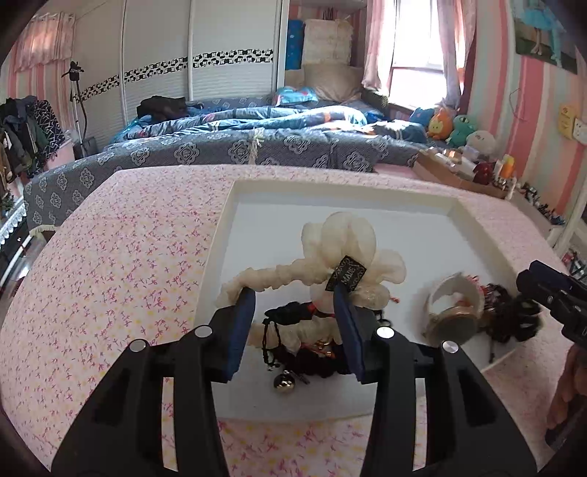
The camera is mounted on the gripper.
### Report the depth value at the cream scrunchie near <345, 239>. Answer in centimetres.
The cream scrunchie near <345, 239> has a depth from the camera of 12.5 centimeters.

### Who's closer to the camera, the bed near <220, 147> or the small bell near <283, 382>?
Weighing the bed near <220, 147> against the small bell near <283, 382> for camera distance, the nearer is the small bell.

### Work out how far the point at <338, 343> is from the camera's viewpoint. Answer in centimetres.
Along the camera's viewing axis, the point at <338, 343> is 12.5 centimeters out.

